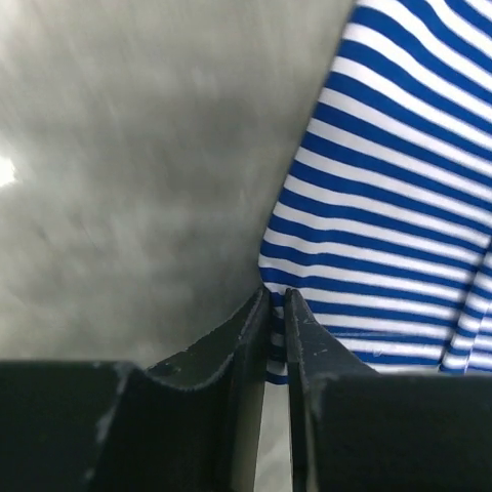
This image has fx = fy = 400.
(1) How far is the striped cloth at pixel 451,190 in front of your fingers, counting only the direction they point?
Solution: I'd say 43 mm.
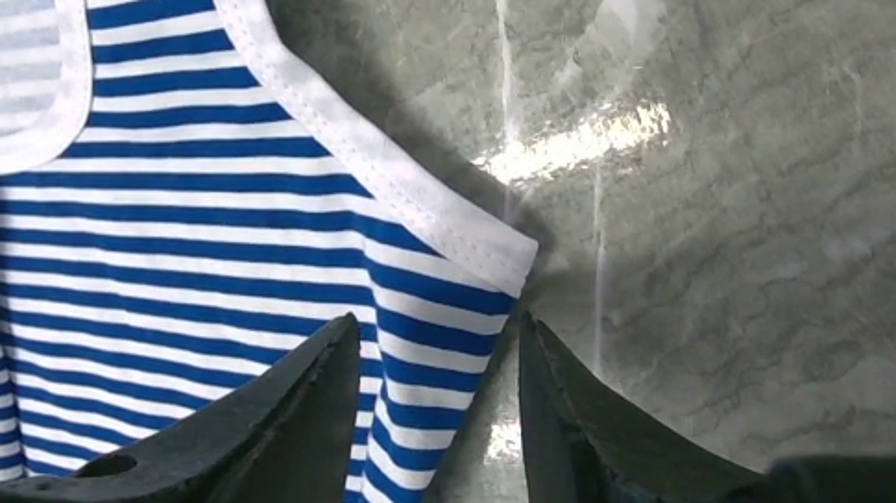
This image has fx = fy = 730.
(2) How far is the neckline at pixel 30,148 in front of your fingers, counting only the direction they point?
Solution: I'd say 91 mm.
